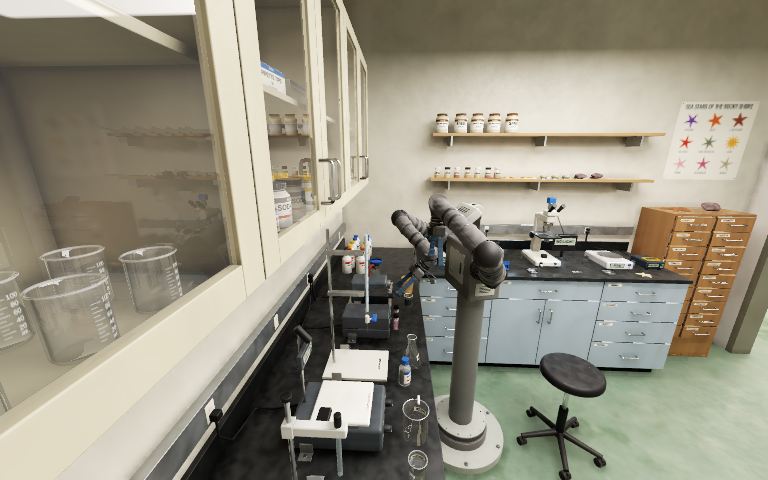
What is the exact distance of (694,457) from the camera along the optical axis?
1.801m

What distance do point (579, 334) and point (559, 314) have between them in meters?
0.247

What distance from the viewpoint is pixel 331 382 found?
1.038m

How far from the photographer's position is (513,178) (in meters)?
2.522

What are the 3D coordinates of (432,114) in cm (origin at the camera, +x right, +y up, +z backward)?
(41.5, 107.3, -256.1)

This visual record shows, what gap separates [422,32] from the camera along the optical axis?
94.35 inches

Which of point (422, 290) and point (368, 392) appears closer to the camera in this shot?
point (368, 392)

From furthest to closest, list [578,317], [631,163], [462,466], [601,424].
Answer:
1. [631,163]
2. [578,317]
3. [601,424]
4. [462,466]

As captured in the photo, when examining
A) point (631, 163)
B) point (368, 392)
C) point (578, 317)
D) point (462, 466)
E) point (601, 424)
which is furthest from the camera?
point (631, 163)

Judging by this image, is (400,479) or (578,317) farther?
(578,317)

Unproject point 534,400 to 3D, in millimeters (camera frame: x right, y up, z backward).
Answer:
(1112, -1186, -2214)

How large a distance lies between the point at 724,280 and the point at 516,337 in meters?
1.809

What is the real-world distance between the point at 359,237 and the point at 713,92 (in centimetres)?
315.0

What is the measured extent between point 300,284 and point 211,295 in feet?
4.106

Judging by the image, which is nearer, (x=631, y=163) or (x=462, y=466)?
(x=462, y=466)

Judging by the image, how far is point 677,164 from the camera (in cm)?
256.9

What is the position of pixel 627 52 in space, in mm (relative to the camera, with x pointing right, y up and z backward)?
(1920, 1479, -2363)

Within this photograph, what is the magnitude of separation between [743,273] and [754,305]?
279mm

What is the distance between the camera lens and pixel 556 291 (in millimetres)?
2226

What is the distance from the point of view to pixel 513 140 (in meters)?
2.585

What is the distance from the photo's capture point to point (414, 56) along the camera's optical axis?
2446 millimetres

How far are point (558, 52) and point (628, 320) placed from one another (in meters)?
2.162

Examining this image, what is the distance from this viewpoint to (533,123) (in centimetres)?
254.0
